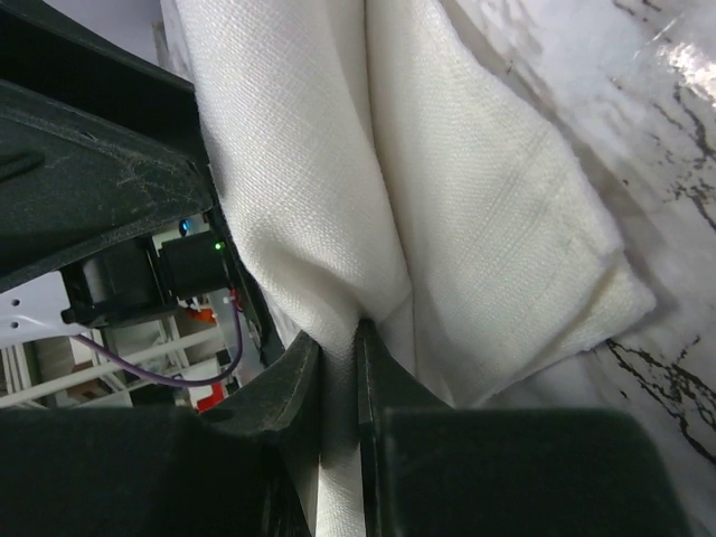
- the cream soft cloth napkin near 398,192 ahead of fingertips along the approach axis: 0.021 metres
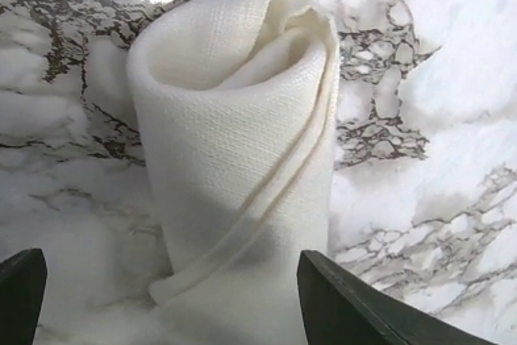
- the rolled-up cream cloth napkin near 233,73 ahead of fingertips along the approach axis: 0.041 metres
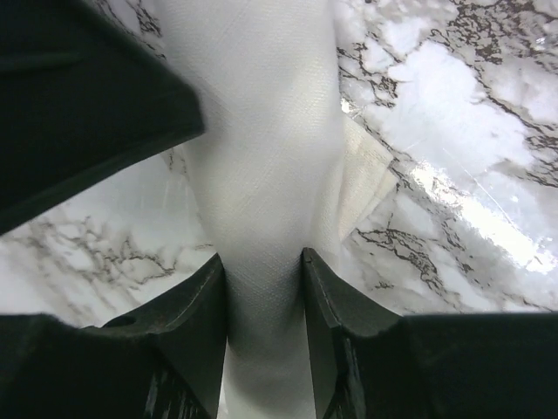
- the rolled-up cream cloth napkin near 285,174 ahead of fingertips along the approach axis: 0.011 metres
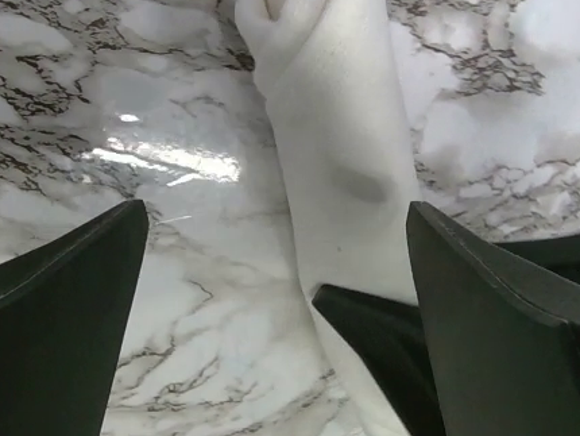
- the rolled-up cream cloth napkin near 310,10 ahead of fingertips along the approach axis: 0.049 metres
